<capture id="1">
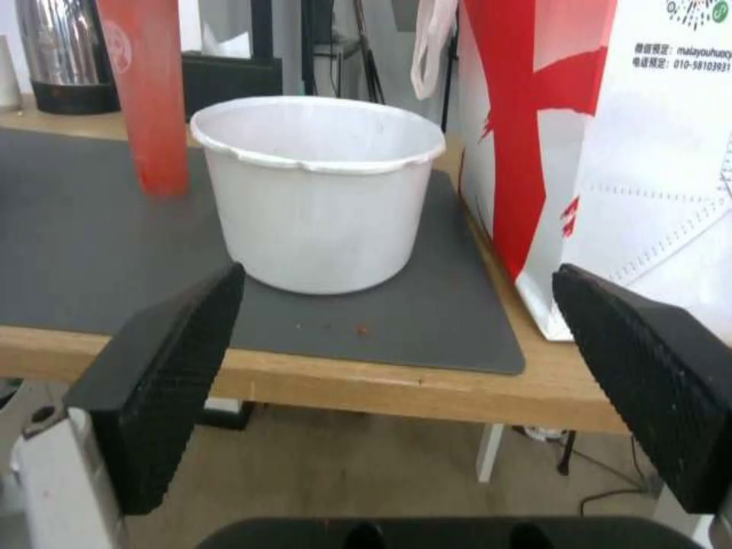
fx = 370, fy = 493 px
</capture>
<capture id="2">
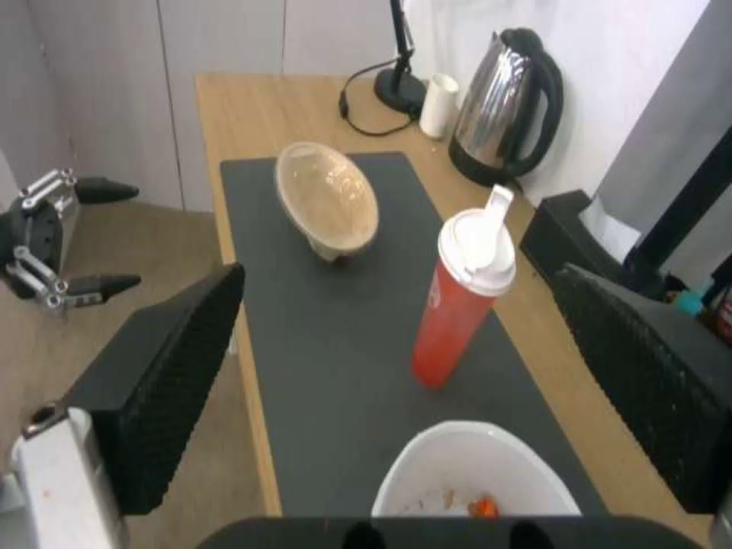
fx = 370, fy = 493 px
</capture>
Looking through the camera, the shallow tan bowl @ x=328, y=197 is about 0.648 meters away.
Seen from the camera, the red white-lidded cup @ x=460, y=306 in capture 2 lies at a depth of 0.412 meters.
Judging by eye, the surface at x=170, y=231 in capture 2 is 1.691 meters from the camera.
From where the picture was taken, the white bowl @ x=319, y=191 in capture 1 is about 0.262 meters away.
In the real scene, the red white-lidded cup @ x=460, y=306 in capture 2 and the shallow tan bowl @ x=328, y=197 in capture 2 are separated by 0.319 meters, point to point.
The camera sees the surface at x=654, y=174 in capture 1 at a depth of 0.243 meters.
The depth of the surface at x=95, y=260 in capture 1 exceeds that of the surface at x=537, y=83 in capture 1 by 0.056 meters.
